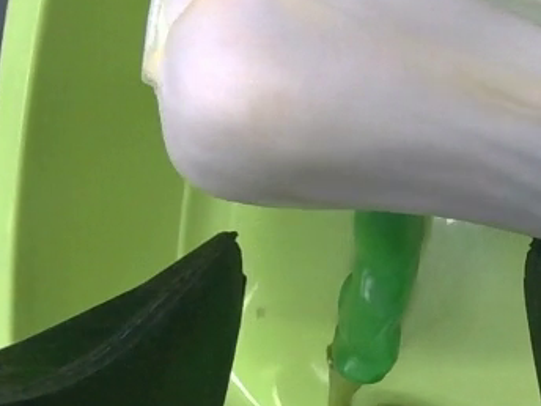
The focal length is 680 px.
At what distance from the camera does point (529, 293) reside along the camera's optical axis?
0.447 ft

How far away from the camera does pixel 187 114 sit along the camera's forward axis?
0.375 ft

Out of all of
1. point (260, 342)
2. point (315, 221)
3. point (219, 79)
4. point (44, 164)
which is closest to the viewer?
point (219, 79)

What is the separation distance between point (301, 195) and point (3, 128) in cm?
7.1

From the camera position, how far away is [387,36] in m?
0.111

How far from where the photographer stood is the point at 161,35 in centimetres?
11.9

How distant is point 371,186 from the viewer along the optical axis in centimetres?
12.0

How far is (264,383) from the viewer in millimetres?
254

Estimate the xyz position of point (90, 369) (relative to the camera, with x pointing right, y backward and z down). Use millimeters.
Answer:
(-20, -82, 18)

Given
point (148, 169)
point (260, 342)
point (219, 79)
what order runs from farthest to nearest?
1. point (260, 342)
2. point (148, 169)
3. point (219, 79)

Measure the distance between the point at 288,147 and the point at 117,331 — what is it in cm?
3.9

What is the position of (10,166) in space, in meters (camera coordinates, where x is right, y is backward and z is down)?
(-0.055, -0.158, -0.008)

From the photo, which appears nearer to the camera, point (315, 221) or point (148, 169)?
point (148, 169)

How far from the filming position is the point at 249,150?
0.114 metres

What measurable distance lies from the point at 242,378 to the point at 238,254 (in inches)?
4.78

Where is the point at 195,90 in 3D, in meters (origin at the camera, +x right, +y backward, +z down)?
(-0.012, -0.112, -0.018)

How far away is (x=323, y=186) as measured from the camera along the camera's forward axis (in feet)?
0.395

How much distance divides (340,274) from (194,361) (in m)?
0.117

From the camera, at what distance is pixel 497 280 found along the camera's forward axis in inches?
8.19

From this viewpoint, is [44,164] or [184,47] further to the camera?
[44,164]

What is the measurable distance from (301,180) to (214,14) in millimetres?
31

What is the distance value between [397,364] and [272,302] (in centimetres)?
4.7

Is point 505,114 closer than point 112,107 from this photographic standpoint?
Yes
